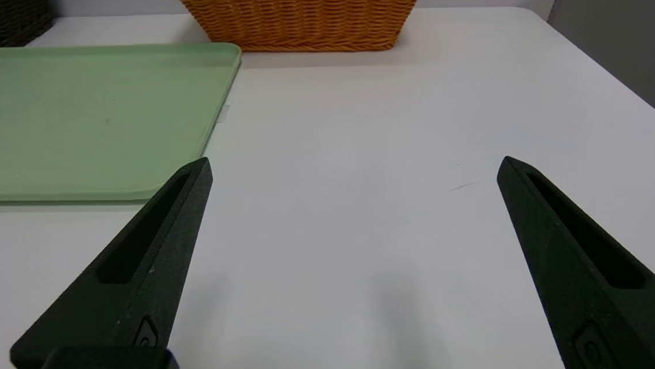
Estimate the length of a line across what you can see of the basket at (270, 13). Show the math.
True span ≈ 24.4 cm
Opposite edges: (190, 13), (409, 13)
Span in the image = 409 - 190 = 219 px
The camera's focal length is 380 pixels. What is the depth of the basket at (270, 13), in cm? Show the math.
Distance from the camera = focal length · true span / span in the image = 380 · 24.4 / 219 = 42.3 cm
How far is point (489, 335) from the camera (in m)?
0.19
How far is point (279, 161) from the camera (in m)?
0.30
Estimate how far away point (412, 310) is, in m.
0.20
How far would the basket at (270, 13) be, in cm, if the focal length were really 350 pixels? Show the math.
Distance from the camera = focal length · true span / span in the image = 350 · 24.4 / 219 = 39.0 cm
